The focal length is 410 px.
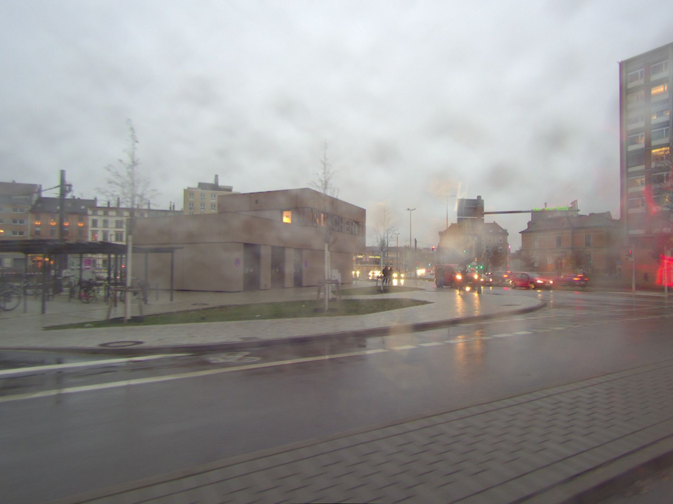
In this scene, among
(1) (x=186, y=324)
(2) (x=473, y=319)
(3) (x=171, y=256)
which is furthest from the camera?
(3) (x=171, y=256)

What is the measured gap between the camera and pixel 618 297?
5541 cm

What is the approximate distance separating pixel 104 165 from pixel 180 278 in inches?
553

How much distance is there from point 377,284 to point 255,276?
10.4m

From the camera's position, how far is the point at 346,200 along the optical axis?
40.0 metres

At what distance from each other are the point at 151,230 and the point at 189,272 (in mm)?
4187

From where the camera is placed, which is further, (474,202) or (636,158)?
(636,158)

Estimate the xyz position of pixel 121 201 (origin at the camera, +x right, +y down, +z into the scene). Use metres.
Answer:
(-6.23, -1.40, 12.03)

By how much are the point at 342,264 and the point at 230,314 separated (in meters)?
25.4

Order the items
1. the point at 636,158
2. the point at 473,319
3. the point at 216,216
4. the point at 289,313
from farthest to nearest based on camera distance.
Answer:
the point at 636,158 > the point at 216,216 > the point at 289,313 > the point at 473,319

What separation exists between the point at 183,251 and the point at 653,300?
3062cm

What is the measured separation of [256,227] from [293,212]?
6866 mm

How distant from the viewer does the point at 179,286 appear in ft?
85.9

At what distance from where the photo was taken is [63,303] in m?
16.8

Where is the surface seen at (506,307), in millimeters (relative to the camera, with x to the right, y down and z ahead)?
(5713, 1793, 13873)

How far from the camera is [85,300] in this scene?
700 inches

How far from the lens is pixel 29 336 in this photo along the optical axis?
865 centimetres

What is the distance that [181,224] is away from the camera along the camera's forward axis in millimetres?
25969

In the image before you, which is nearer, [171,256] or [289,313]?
[289,313]

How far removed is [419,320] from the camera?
10702 millimetres

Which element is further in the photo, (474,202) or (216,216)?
(474,202)

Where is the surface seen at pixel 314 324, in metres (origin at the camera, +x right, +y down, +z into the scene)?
(-0.52, 1.66, 9.92)

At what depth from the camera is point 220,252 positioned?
970 inches
